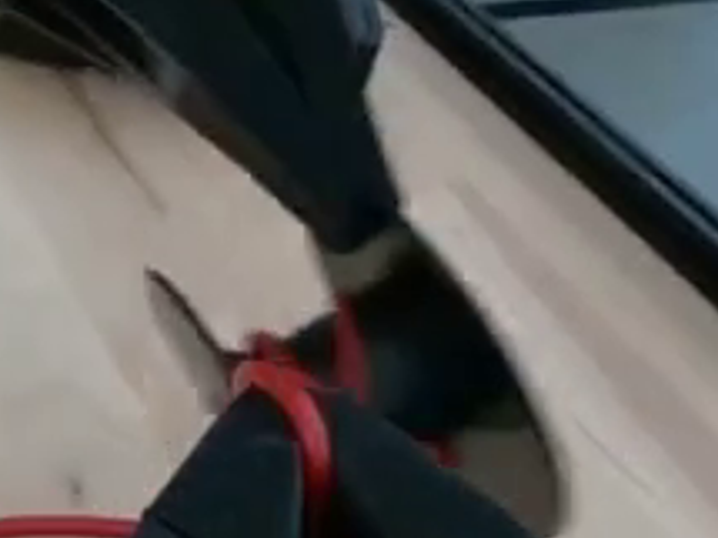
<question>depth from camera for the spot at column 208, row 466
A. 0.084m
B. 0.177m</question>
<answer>A. 0.084m</answer>
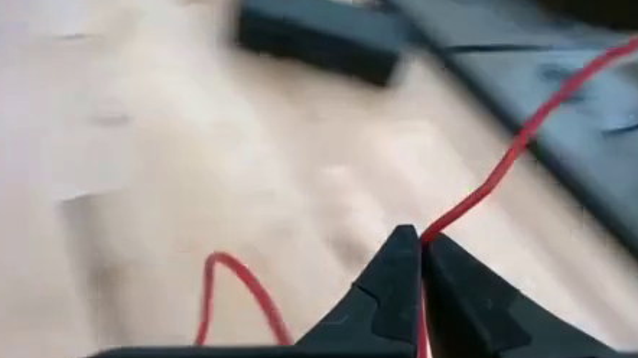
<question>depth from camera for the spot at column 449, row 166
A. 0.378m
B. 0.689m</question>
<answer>A. 0.378m</answer>
